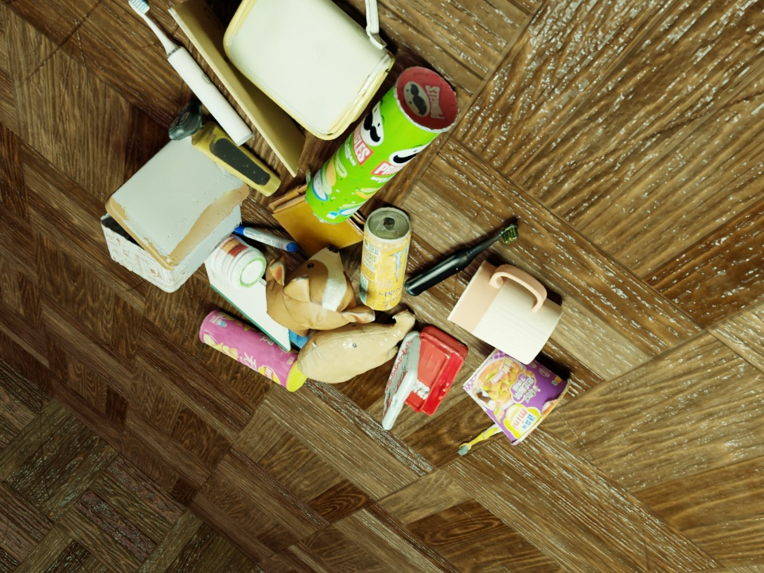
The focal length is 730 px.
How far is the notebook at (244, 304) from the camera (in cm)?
122.8
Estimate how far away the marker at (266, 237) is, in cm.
108.4
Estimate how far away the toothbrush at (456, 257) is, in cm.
88.0
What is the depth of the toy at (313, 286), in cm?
100.3
